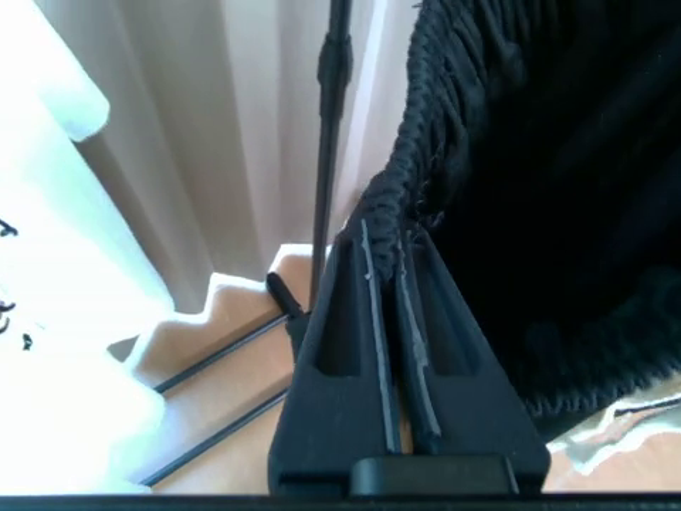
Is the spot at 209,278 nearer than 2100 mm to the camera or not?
Yes
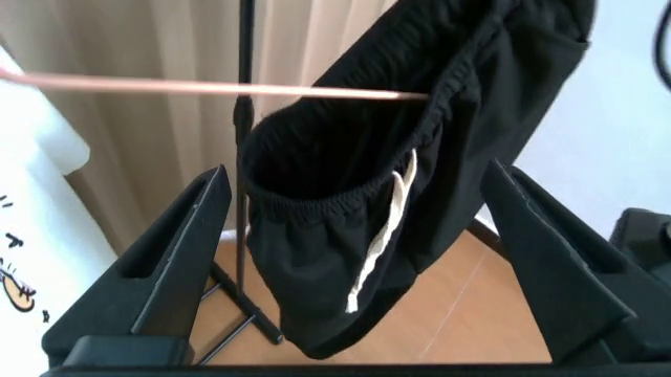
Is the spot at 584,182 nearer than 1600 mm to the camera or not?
Yes
